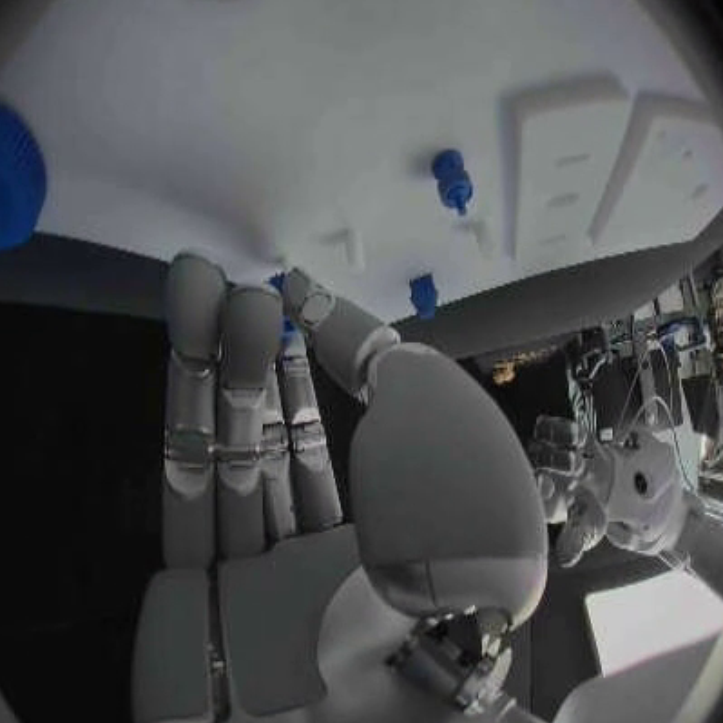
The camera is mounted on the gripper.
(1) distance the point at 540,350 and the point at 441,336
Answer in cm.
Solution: About 131.0 centimetres apart.
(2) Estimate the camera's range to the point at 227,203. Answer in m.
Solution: Depth: 0.087 metres.
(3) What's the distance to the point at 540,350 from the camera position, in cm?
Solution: The camera is 126.2 centimetres from the point at 540,350.
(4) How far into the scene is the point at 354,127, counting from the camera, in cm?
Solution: I'd estimate 7.1 centimetres.
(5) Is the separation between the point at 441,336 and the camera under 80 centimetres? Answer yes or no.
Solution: yes
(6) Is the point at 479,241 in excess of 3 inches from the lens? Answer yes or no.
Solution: yes
